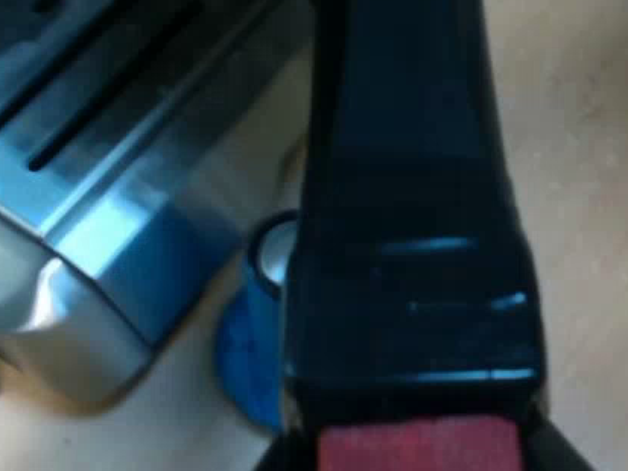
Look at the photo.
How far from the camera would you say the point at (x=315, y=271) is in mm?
93
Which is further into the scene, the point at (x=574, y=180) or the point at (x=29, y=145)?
point at (x=574, y=180)
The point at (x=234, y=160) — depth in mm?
253
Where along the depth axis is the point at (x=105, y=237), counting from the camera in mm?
228
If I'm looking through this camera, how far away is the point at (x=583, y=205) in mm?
291
